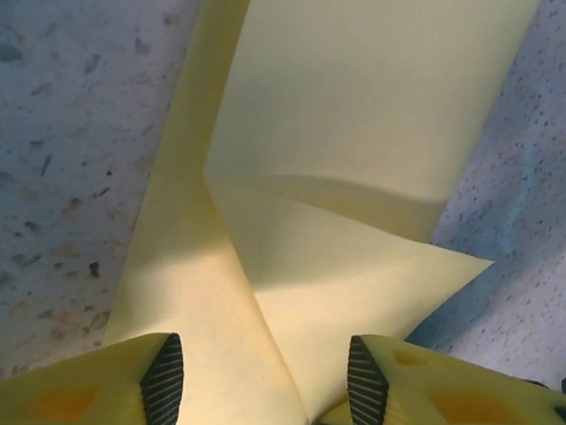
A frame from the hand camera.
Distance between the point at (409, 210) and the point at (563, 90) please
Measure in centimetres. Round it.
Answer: 9 cm.
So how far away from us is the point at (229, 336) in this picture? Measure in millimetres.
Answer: 118 mm.
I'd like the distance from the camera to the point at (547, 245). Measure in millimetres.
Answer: 231 mm.
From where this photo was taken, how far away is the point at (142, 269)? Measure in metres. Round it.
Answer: 0.09 m.
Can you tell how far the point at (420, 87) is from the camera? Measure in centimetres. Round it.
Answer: 13 cm.
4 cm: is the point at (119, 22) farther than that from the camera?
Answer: Yep.
